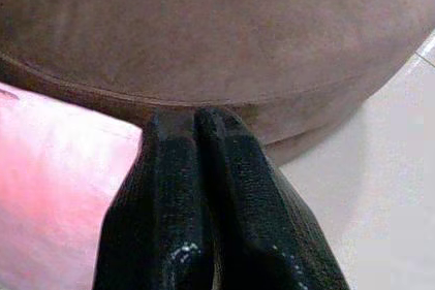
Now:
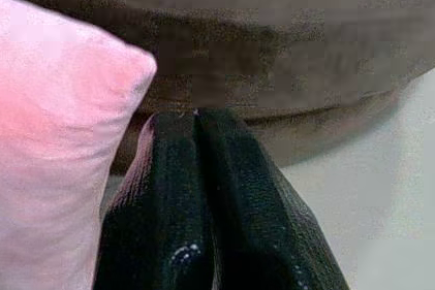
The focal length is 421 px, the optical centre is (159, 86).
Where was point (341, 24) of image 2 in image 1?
[302, 92]
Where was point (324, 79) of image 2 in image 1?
[295, 123]
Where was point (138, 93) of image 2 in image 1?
hidden
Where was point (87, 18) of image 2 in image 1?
[120, 113]
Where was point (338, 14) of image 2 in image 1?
[299, 87]
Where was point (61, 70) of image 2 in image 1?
[114, 166]
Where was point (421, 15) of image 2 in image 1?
[359, 74]
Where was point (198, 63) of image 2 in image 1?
hidden
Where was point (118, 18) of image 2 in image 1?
[143, 112]
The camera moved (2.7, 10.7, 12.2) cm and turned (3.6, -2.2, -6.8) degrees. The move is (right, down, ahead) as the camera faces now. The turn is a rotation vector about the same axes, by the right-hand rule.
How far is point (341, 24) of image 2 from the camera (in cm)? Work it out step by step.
Same point in image 1: (302, 92)
Lens distortion: small
With the camera's turn undone = (302, 92) rotated by (-3.6, 2.2, 6.8) degrees = (318, 137)
Disparity in y = 137 - 24 = 113 px
Pixels from centre = 137 - 86 = 51 px
Depth = (focal length * move down - pixels from centre * move ahead) / disparity = (421 * 10.7 - 51 * 12.2) / 113 = (4504.7 - 622.2) / 113 = 3882.5 / 113 = 34.4 cm
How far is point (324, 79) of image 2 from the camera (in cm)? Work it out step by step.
Same point in image 1: (295, 123)
Lens distortion: small
With the camera's turn undone = (295, 123) rotated by (-3.6, 2.2, 6.8) degrees = (307, 168)
Disparity in y = 168 - 79 = 89 px
Pixels from centre = 168 - 86 = 82 px
Depth = (focal length * move down - pixels from centre * move ahead) / disparity = (421 * 10.7 - 82 * 12.2) / 89 = (4504.7 - 1000.4) / 89 = 3504.3 / 89 = 39.4 cm
